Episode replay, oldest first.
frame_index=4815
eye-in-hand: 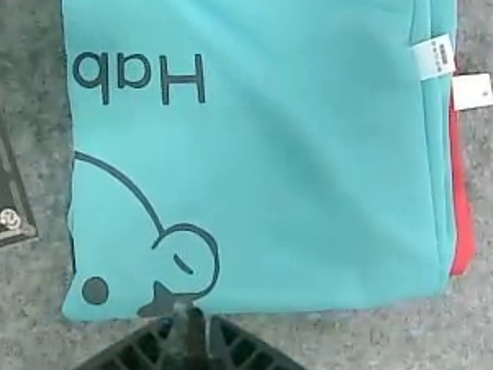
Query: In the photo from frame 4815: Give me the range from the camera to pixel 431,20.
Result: 28.2cm
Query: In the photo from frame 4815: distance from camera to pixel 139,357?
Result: 12.2cm
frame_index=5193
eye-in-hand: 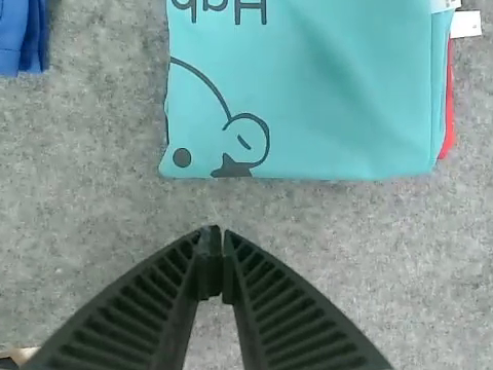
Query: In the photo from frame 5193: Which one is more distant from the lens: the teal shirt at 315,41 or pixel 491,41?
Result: Pixel 491,41
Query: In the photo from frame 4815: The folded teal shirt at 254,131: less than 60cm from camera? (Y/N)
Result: Y
